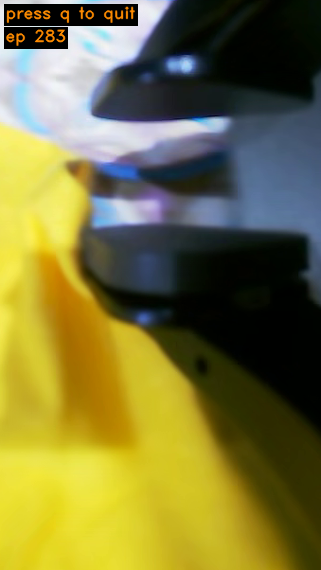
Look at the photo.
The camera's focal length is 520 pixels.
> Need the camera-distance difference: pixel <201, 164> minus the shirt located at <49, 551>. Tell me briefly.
Pixel <201, 164> is 3.4 cm farther back.
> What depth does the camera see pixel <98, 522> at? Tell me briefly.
Roughly 13.0 cm.
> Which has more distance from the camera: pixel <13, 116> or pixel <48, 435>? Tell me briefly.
That's pixel <13, 116>.
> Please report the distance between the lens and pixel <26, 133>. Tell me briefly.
Close to 16.1 cm.
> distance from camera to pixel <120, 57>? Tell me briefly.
I'd estimate 17.4 cm.
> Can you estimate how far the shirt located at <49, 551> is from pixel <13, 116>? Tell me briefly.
I get 12.1 cm.
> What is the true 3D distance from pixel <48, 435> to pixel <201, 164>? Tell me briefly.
Somewhere around 8.8 cm.
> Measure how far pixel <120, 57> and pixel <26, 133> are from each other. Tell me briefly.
Roughly 4.6 cm in a straight line.
